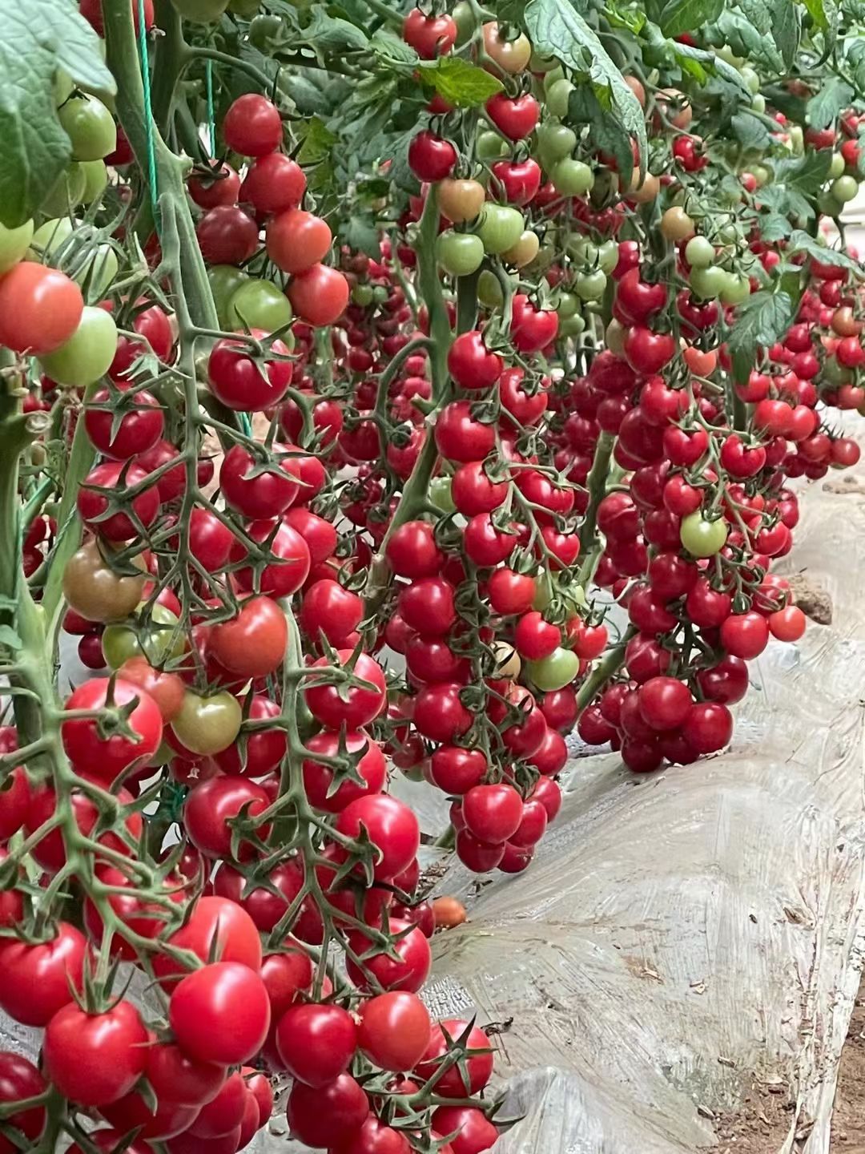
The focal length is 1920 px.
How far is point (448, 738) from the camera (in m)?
0.90
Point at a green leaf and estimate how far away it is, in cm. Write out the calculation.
Position in the image: (601, 127)
Opposite edges: (573, 90), (631, 170)
Apparent size = sqrt((631 - 573)**2 + (170 - 90)**2) = 99 px
True size ~ 4.7 cm
Distance = focal length * true size / apparent size = 1920 * 4.7 / 99 = 91.2 cm
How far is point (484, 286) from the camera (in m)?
0.92
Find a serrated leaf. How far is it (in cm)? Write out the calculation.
Position in the image: (758, 329)
Opposite edges: (734, 377), (781, 292)
Apparent size = sqrt((781 - 734)**2 + (377 - 292)**2) = 97 px
True size ~ 5.9 cm
Distance = focal length * true size / apparent size = 1920 * 5.9 / 97 = 116.8 cm
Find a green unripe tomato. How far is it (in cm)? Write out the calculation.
Position in the image: (144, 639)
Opposite edges: (102, 649), (181, 630)
Apparent size = sqrt((181 - 102)**2 + (649 - 630)**2) = 81 px
True size ~ 2.5 cm
Distance = focal length * true size / apparent size = 1920 * 2.5 / 81 = 59.3 cm
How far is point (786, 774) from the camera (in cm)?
116.9
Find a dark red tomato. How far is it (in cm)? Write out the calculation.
Position in the image: (84, 823)
Opposite edges: (26, 830), (139, 816)
Apparent size = sqrt((139 - 26)**2 + (830 - 816)**2) = 114 px
True size ~ 3.1 cm
Distance = focal length * true size / apparent size = 1920 * 3.1 / 114 = 52.2 cm
